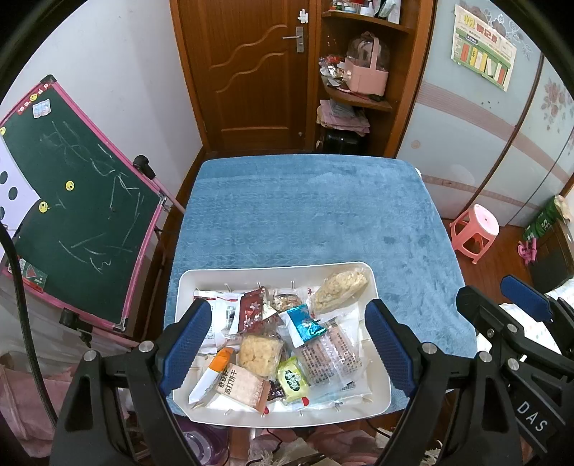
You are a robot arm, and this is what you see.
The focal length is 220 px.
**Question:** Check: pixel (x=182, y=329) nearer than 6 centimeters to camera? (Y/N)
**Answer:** N

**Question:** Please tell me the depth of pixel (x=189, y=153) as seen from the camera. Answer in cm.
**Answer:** Around 144.8 centimeters

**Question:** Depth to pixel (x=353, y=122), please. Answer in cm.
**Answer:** Around 108.7 centimeters

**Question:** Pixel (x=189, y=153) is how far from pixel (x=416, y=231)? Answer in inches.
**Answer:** Around 61.6 inches

